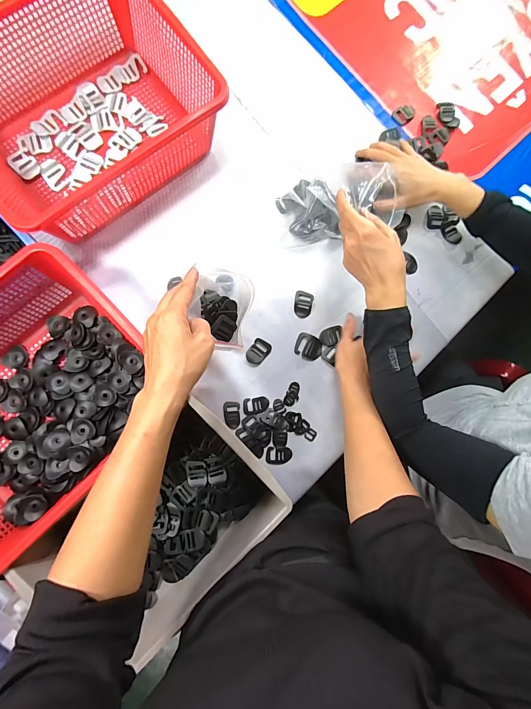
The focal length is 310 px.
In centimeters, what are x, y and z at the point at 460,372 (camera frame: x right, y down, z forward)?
(42.9, 3.9, 68.4)

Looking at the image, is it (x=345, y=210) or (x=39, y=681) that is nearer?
(x=39, y=681)

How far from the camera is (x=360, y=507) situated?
352mm

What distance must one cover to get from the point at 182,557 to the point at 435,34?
1.028 meters

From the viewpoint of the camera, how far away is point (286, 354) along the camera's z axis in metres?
0.518

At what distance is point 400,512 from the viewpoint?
323 mm

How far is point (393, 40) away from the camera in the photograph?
597 millimetres

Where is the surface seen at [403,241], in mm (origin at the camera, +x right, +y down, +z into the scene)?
(247, -202, 557)

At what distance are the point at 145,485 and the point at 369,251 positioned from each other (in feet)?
1.167

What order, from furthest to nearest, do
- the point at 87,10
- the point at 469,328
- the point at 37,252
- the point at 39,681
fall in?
the point at 469,328 → the point at 87,10 → the point at 37,252 → the point at 39,681

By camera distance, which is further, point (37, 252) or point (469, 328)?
point (469, 328)

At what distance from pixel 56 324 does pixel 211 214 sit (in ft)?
1.001

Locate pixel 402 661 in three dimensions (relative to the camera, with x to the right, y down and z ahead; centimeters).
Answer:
(7.7, 17.2, 17.5)

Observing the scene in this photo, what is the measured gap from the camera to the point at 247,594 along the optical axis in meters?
0.302

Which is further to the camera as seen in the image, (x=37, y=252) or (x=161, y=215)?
(x=161, y=215)

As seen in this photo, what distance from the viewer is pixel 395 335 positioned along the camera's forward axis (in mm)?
398

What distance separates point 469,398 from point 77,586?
637 mm

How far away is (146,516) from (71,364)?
30.1cm

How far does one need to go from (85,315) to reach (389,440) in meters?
0.478

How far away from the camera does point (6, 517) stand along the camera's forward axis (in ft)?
1.433

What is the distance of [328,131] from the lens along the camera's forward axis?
0.566 meters

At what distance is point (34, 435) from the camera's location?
1.505 ft

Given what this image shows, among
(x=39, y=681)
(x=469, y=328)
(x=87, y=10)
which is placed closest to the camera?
(x=39, y=681)
